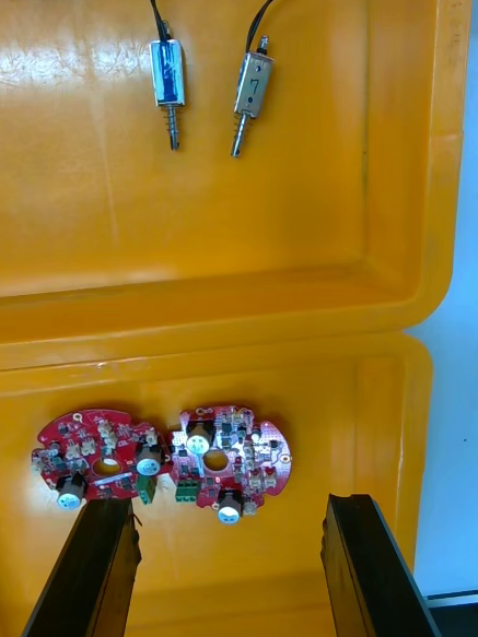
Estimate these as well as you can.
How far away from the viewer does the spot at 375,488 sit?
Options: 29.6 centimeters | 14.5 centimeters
29.6 centimeters
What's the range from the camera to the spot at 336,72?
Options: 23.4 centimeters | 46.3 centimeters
23.4 centimeters
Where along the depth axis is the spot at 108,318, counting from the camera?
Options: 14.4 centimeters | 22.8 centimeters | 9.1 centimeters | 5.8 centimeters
22.8 centimeters
